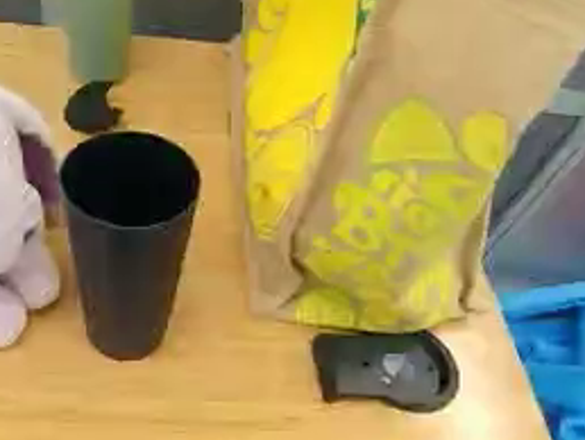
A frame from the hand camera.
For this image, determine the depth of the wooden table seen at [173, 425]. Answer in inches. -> around 15.5 inches
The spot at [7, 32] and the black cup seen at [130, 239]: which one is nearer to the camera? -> the black cup seen at [130, 239]
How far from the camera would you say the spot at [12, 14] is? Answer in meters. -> around 0.761 meters
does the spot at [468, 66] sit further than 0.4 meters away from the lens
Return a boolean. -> false
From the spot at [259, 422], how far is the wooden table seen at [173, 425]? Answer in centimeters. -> around 7.0 centimeters
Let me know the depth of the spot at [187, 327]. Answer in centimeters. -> around 46.2 centimeters
